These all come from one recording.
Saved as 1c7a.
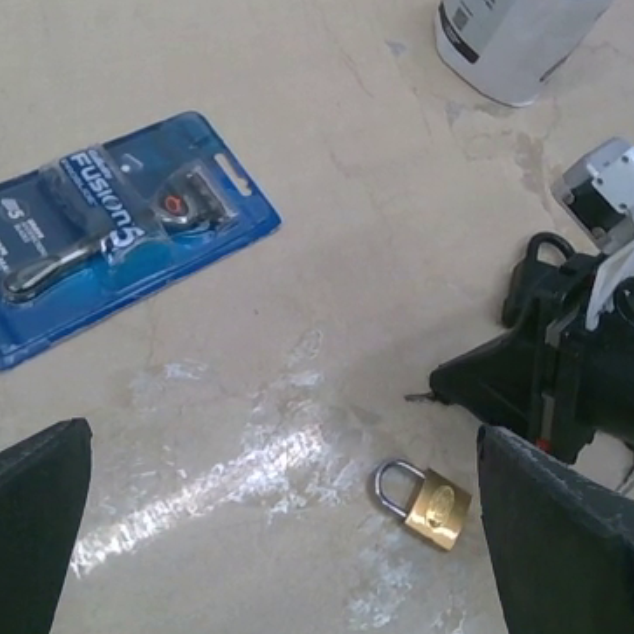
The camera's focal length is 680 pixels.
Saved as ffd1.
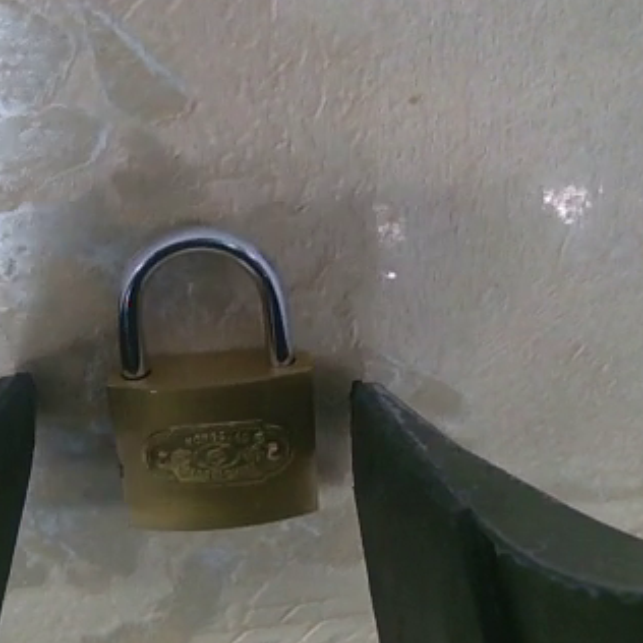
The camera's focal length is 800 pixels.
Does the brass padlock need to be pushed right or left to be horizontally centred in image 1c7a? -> left
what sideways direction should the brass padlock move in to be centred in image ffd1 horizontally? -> right
